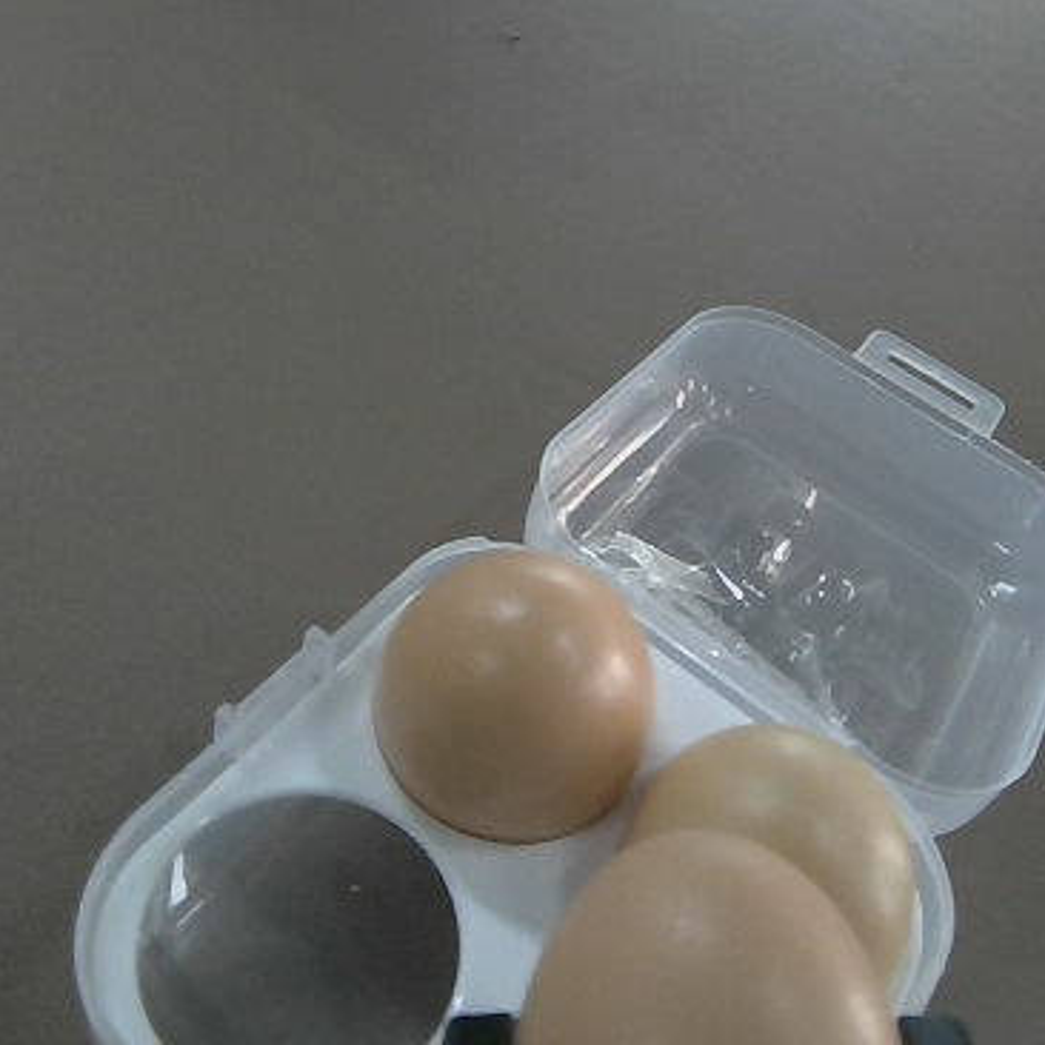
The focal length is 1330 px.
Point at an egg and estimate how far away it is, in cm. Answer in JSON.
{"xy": [512, 709], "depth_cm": 18.2}
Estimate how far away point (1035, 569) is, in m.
0.286
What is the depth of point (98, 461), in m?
0.258
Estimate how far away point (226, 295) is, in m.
0.300
